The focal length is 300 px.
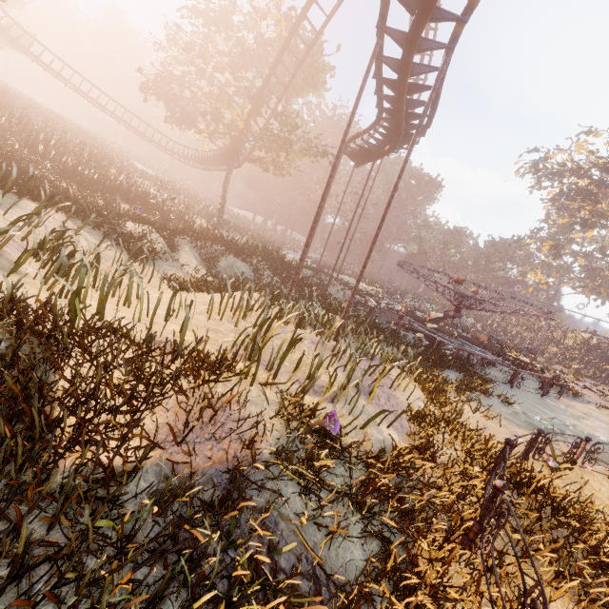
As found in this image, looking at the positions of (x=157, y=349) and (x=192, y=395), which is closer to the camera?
(x=192, y=395)

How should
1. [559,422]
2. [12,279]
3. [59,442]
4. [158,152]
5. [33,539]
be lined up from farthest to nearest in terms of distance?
[158,152]
[559,422]
[12,279]
[59,442]
[33,539]

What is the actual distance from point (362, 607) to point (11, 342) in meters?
5.02

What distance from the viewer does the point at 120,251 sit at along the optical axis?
1166 centimetres

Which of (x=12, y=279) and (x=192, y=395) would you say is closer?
(x=192, y=395)

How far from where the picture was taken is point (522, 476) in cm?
641

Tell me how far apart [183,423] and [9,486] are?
1.47 m

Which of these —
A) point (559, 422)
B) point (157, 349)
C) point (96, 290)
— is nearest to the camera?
point (157, 349)

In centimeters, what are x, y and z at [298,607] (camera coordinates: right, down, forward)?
(-5, 267, 268)

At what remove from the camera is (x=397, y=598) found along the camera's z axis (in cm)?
362

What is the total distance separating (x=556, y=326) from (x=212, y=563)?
56.7m

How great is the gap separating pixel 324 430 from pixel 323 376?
2700 millimetres

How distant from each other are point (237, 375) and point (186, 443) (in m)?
1.53

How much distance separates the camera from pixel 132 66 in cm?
7881

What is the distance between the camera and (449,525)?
4703 mm

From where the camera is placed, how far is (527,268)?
202 ft

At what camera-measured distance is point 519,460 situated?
6832 millimetres

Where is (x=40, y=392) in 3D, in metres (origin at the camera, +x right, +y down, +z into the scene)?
(-2.87, 0.96, 3.31)

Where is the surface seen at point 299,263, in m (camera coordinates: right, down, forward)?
(-0.18, -1.44, 10.59)

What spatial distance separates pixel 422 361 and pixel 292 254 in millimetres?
33024

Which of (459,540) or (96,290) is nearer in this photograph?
(459,540)

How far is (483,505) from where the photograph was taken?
478cm

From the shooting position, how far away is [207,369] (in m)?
4.72
